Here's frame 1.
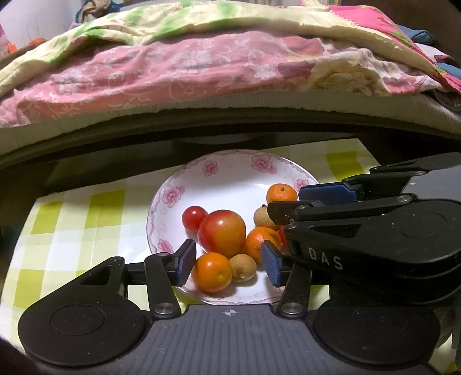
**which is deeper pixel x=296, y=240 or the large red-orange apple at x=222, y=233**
large red-orange apple at x=222, y=233

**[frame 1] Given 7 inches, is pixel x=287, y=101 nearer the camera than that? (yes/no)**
No.

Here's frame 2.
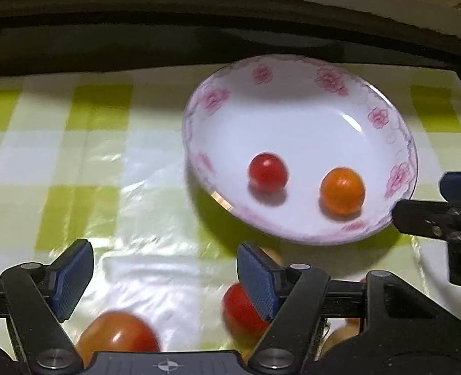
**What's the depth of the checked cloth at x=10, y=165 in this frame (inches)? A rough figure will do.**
10

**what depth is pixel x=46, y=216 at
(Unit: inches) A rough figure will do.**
9

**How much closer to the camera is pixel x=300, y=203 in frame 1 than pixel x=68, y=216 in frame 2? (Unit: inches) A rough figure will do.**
4

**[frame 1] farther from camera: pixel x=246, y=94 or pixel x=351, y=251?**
pixel x=246, y=94

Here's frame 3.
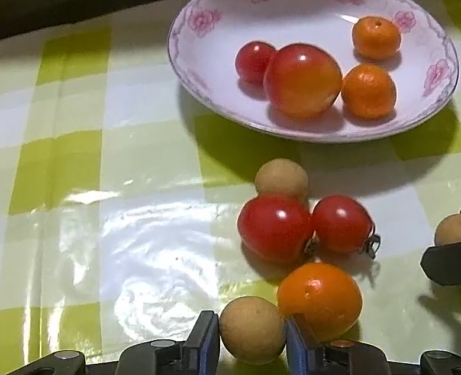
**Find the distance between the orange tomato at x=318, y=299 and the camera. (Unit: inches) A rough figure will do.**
6

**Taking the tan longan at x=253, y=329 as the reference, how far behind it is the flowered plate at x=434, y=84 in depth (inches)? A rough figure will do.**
4

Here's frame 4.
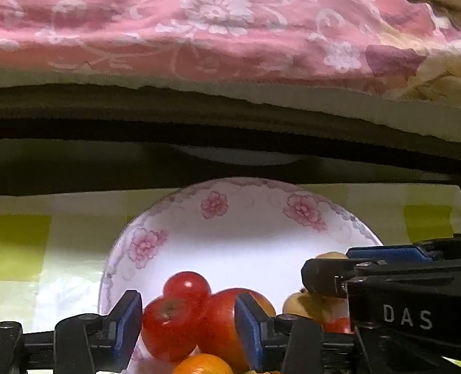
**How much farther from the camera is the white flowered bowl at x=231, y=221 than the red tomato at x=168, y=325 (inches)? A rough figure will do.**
3

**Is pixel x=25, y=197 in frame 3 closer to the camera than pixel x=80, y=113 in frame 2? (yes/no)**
Yes.

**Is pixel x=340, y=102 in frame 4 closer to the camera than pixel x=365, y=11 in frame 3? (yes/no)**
Yes.

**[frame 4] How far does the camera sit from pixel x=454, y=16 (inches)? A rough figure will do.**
10

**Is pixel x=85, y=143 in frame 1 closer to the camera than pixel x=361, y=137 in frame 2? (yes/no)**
Yes.

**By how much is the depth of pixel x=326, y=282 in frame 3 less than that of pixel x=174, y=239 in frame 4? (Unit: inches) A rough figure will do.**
3

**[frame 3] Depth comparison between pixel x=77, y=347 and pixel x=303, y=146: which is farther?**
pixel x=303, y=146

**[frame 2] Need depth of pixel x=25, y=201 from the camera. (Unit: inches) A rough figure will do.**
10

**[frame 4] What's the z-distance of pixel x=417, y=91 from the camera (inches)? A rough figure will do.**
9

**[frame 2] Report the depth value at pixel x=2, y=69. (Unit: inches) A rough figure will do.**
13

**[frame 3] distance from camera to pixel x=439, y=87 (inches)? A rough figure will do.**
9

